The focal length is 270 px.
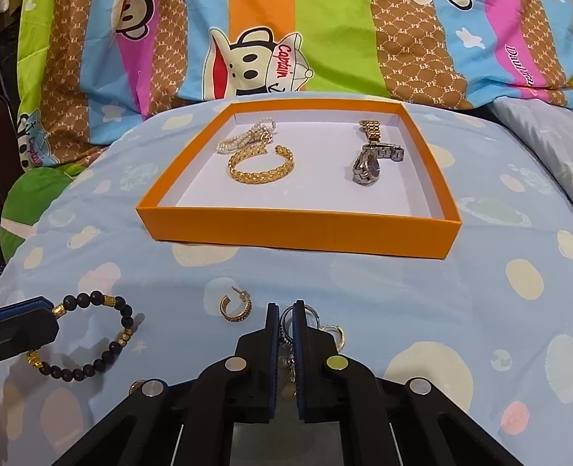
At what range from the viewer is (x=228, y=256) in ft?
0.551

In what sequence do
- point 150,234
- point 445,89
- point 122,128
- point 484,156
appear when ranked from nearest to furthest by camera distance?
point 150,234 < point 484,156 < point 445,89 < point 122,128

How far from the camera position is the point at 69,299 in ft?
0.317

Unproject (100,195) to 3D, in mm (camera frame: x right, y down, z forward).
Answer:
(-215, -46, 254)

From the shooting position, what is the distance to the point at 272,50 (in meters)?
0.422

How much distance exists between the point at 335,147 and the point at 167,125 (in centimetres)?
27.6

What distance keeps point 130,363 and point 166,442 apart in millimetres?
92

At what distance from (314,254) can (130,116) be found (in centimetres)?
62.7

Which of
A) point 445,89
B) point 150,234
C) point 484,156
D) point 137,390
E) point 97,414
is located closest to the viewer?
point 137,390

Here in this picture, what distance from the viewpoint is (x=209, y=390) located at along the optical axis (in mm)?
63

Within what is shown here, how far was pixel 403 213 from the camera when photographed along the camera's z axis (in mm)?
179

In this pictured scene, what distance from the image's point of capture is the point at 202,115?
0.372 m

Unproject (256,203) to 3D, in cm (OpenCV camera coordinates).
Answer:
(-2.3, -2.3, 20.4)

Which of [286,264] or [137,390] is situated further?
[286,264]

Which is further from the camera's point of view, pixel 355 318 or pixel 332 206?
pixel 332 206

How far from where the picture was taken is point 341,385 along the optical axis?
0.070 m

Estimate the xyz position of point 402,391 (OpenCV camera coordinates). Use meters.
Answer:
(0.034, 0.046, 0.063)

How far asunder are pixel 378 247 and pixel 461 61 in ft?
1.494

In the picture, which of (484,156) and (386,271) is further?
(484,156)

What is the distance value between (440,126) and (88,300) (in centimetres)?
38.4

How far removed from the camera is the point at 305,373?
0.075 m

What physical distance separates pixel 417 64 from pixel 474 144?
221 millimetres

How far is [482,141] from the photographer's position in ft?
0.838
